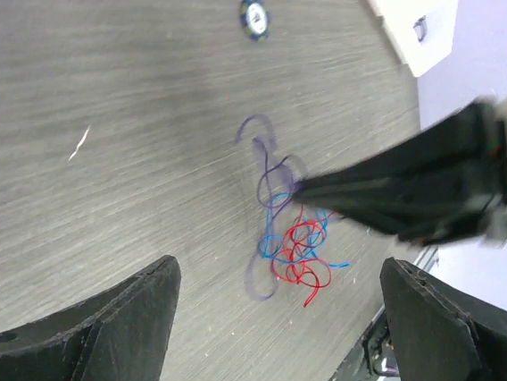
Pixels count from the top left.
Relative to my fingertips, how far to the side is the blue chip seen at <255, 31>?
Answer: 3.2 cm to the left
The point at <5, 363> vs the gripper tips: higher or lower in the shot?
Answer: lower
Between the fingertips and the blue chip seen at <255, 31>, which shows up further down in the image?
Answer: the fingertips
